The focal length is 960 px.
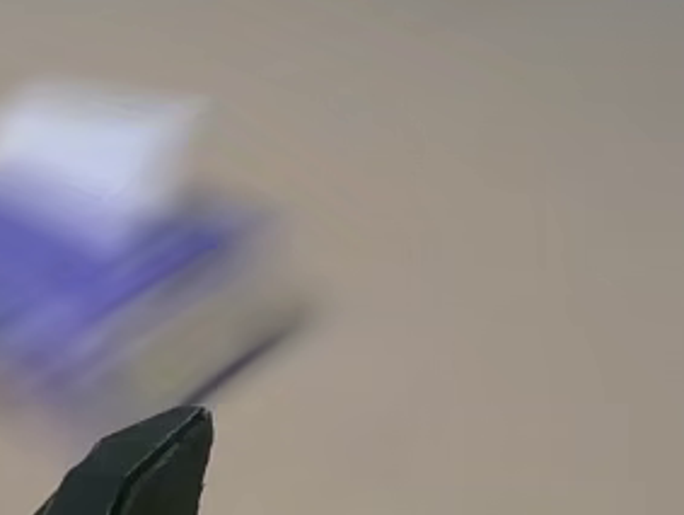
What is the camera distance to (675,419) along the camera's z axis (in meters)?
0.377

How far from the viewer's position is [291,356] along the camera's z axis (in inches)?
15.90

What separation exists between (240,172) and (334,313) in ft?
0.465

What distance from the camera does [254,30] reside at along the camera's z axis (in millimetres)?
736

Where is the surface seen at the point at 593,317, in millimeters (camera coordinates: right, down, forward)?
(115, 28, 433)

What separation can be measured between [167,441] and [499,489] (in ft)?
0.830

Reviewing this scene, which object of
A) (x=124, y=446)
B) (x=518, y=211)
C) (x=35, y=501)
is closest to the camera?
(x=124, y=446)

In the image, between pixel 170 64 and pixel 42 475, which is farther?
pixel 170 64

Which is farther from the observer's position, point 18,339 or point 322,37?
point 322,37

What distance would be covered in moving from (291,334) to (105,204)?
98 millimetres

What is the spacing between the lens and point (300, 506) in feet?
1.087

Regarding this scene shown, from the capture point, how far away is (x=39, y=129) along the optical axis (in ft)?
1.336

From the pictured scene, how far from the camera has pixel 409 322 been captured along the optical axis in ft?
1.401

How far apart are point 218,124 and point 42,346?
0.869 ft

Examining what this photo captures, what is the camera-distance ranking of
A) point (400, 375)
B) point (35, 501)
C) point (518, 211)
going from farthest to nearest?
point (518, 211)
point (400, 375)
point (35, 501)

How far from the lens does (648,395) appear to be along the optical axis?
1.274ft

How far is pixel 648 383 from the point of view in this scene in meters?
0.396

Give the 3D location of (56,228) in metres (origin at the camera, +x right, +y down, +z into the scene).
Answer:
(-0.110, -0.011, 0.374)

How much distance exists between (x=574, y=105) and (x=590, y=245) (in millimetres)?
177

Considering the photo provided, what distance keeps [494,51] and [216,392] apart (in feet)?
1.383

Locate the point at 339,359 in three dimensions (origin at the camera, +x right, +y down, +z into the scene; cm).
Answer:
(-0.1, 4.3, 40.3)

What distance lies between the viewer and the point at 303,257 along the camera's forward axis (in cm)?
47.0

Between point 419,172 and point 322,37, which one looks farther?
point 322,37
